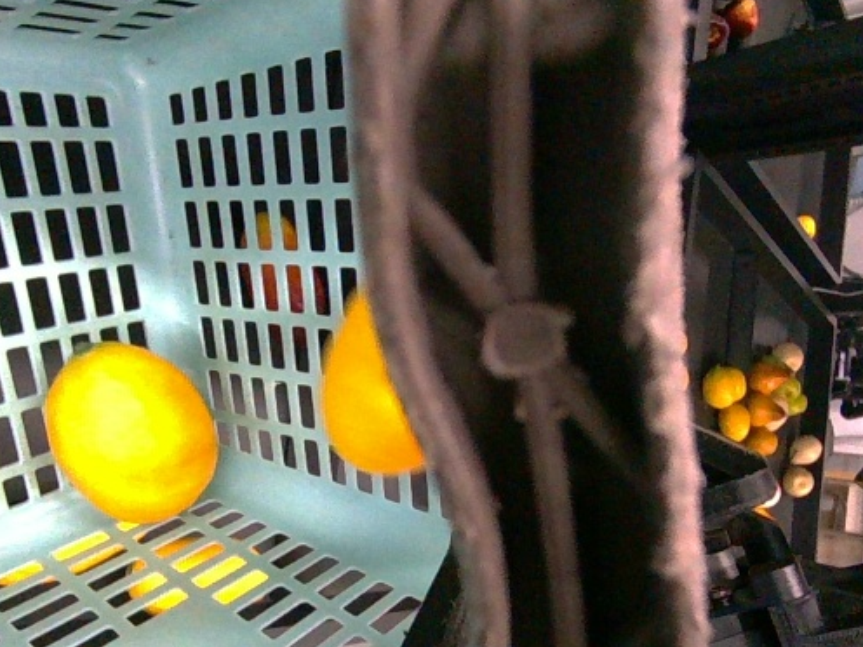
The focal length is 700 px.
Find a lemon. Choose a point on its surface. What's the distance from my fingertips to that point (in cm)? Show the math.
Where the fingertips would meet: at (497, 554), depth ≈ 10.2 cm
Lemon: at (133, 430), depth ≈ 29.0 cm
Ahead = object depth - fingertip depth = 29.0 - 10.2 = 18.8 cm
Right of the fingertips ≈ -13.6 cm
Down from the fingertips ≈ -1.2 cm
Distance = sqrt(ahead^2 + right^2 + down^2) = sqrt(18.8^2 + (-13.6)^2 + (-1.2)^2) = 23.2 cm
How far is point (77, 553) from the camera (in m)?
0.290
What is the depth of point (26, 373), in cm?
29.5
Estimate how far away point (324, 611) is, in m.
0.261
